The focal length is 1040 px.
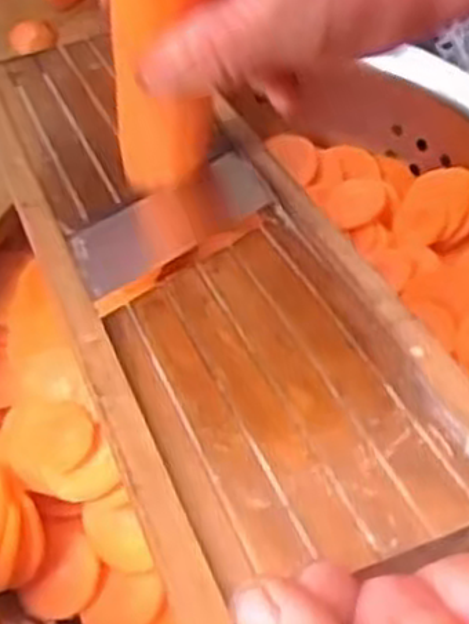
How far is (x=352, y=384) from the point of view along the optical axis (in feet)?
0.98

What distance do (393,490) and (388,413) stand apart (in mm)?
27

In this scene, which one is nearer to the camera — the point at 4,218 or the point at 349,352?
the point at 349,352

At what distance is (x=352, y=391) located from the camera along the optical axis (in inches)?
11.68

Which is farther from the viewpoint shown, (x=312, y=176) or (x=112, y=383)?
(x=312, y=176)

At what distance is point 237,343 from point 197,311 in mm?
20

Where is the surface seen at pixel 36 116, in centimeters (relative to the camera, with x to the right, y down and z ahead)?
(-8.6, -8.5, 45.1)

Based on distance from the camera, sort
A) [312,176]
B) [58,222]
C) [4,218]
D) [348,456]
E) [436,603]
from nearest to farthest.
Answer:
[436,603] → [348,456] → [58,222] → [4,218] → [312,176]

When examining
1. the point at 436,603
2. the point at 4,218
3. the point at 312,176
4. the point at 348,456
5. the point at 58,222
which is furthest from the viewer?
the point at 312,176

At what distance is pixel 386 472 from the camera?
0.889ft

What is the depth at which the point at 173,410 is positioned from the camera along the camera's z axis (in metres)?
0.30

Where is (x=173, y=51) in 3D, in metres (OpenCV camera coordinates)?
(-0.019, -0.082, 0.325)

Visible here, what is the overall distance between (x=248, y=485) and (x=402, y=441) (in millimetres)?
42

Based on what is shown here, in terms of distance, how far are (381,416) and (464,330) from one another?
0.23 m

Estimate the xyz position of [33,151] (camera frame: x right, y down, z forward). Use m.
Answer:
(-0.081, -0.066, 0.423)

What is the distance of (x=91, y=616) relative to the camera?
1.520 ft

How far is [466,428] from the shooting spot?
27.6 cm

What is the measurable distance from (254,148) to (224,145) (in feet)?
0.04

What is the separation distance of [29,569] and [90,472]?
0.171 feet

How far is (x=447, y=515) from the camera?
0.26 metres

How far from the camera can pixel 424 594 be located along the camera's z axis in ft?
0.75

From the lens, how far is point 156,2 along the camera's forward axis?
326 millimetres
